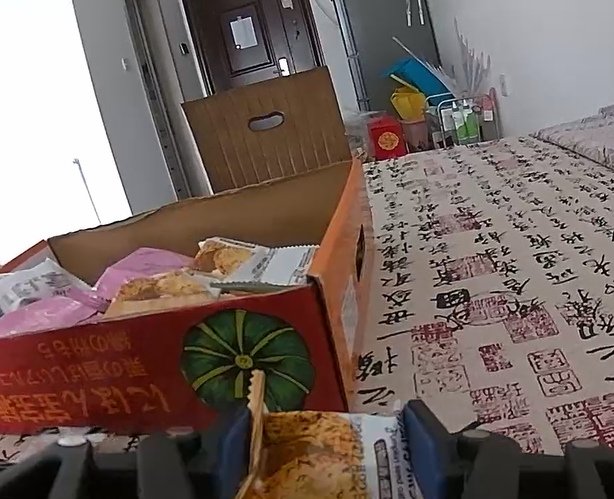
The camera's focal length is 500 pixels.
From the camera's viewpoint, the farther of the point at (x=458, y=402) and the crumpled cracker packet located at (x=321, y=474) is the point at (x=458, y=402).
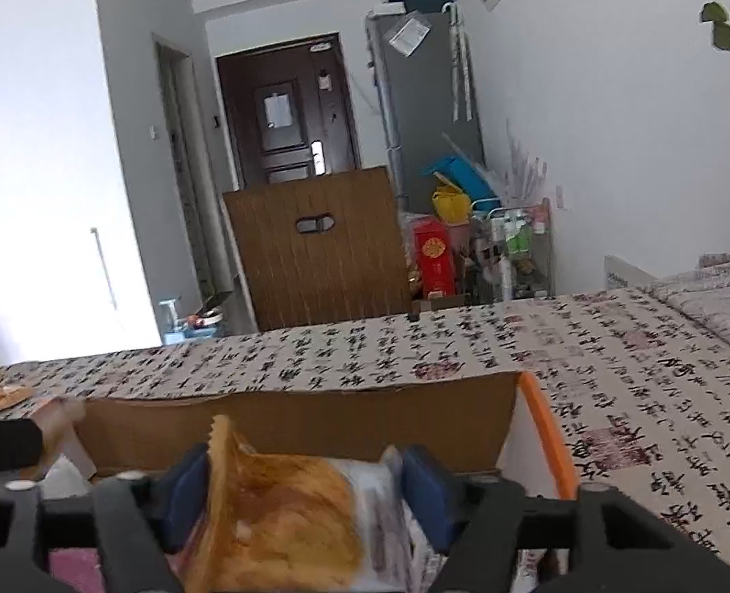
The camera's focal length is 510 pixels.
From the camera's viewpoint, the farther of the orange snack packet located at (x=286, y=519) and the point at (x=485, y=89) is the point at (x=485, y=89).
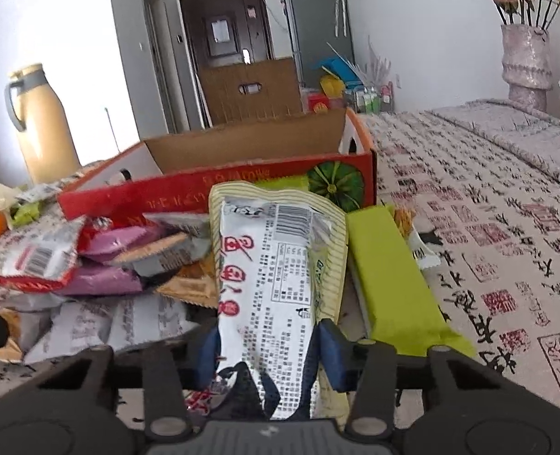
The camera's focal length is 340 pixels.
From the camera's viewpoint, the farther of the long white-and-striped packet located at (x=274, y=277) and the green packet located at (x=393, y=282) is the green packet.
